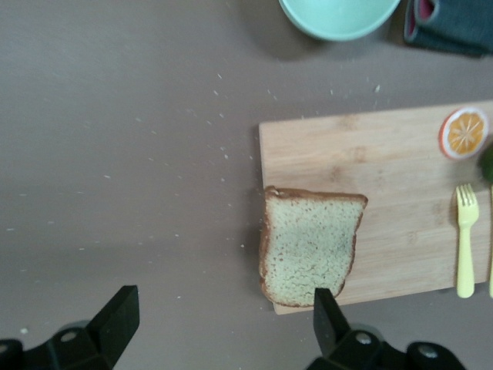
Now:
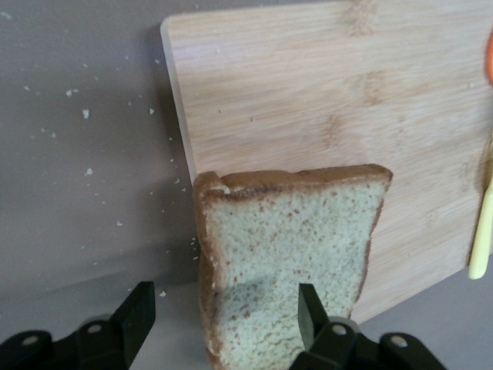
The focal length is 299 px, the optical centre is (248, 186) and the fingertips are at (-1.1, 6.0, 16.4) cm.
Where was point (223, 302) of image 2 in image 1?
[270, 247]
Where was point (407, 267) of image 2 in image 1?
[395, 269]
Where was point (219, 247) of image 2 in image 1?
[271, 218]
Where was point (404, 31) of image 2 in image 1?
[377, 128]
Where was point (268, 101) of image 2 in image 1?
[302, 157]
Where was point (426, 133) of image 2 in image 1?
[400, 181]
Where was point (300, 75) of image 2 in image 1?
[318, 147]
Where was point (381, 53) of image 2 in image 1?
[363, 138]
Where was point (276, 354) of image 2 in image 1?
[296, 292]
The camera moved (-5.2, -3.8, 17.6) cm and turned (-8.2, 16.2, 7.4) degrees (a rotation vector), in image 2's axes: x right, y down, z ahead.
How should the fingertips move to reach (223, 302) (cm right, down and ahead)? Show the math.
In image 1: (270, 247)
Lens distortion: small
Corrected for the turn = (270, 247) rotated by (8.2, -16.2, -7.4) degrees = (190, 206)
Parallax in y = 206 - 302 = -96 px
Pixels from centre = 206 - 186 = 20 px
Depth = (focal length * move down - pixels from centre * move ahead) / parallax = (299 * (-3.8) - 20 * 17.6) / (-96) = (-1136.2 - 352) / (-96) = -1488.2 / (-96) = 15.5 cm
Right of the camera = (x - centre x) * depth / focal length = (223 - 248) * 15.5 / 299 = -1.3 cm
Down from the camera = (y - centre y) * depth / focal length = (302 - 186) * 15.5 / 299 = 6.0 cm
From the fingertips = (right, down, depth) - fingertips = (-1.3, 6.0, 15.5) - (-1.1, 6.0, 16.4) = (-0.2, 0.0, -0.9) cm
Between the fingers? yes
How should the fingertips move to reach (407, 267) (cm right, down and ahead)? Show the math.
In image 1: (395, 269)
Lens distortion: small
Corrected for the turn = (395, 269) rotated by (8.2, -16.2, -7.4) degrees = (304, 207)
Parallax in x = 304 - 407 = -103 px
Pixels from centre = 304 - 248 = 56 px
Depth = (focal length * move right - pixels from centre * move ahead) / parallax = (299 * (-5.2) - 56 * 17.6) / (-103) = (-1554.8 - 985.6) / (-103) = -2540.4 / (-103) = 24.7 cm
Right of the camera = (x - centre x) * depth / focal length = (407 - 248) * 24.7 / 299 = 13.1 cm
Down from the camera = (y - centre y) * depth / focal length = (267 - 186) * 24.7 / 299 = 6.7 cm
From the fingertips = (right, down, depth) - fingertips = (13.1, 6.7, 24.7) - (-1.1, 6.0, 16.4) = (14.2, 0.7, 8.3) cm
Between the fingers? no
